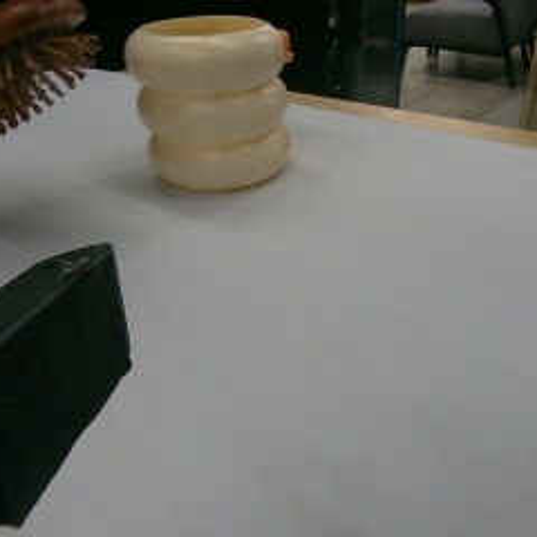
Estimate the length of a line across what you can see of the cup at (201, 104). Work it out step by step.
Real size ≈ 9.8 cm
Opposite edges: (137, 104), (287, 104)
Apparent size = 287 − 137 = 150 px
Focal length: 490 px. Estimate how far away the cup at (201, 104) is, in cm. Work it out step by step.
Depth = focal length × real size ÷ apparent size = 490 × 9.8 ÷ 150 = 32.0 cm
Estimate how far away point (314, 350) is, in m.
0.211
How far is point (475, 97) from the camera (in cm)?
299.2
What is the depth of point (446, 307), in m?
0.234
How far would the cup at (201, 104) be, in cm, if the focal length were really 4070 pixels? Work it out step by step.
Depth = focal length × real size ÷ apparent size = 4070 × 9.8 ÷ 150 = 265.9 cm
